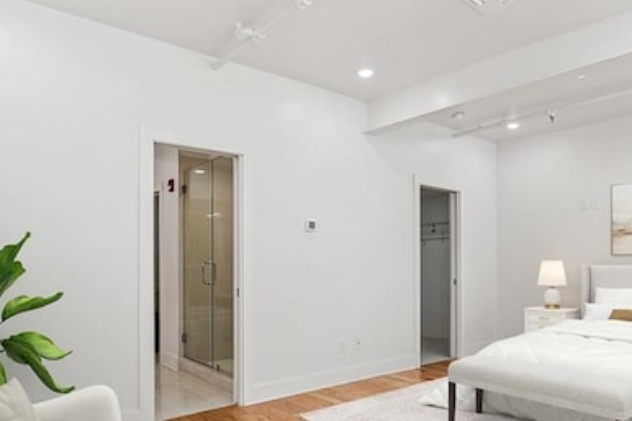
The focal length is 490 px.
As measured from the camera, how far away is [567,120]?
5.53 m

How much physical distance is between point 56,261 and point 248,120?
1.89 metres

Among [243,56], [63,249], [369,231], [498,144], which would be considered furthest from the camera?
[498,144]

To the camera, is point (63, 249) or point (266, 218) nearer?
point (63, 249)

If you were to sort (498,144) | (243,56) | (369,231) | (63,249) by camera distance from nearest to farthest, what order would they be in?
(63,249), (243,56), (369,231), (498,144)

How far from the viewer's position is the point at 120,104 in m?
3.68

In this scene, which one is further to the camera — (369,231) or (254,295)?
(369,231)

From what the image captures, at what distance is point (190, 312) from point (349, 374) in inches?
77.1

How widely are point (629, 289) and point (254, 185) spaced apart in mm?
3953

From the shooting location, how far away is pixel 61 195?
3.36 metres

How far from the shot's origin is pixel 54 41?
3.47 meters

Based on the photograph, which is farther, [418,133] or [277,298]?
[418,133]

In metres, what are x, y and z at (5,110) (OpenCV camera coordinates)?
(-1.94, -0.61, 3.23)

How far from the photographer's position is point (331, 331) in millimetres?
4626

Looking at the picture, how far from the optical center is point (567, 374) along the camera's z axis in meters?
2.82

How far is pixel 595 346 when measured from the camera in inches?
136

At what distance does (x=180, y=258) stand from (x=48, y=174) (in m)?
2.44

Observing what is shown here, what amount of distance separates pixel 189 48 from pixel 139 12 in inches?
22.5

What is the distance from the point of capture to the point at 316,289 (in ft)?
15.0

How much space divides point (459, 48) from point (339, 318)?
8.54 ft

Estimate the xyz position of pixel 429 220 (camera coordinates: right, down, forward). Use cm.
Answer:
(178, 17, 754)

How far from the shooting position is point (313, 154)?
4722 mm

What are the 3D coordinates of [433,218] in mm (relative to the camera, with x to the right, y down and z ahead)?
(1824, 146, 7502)
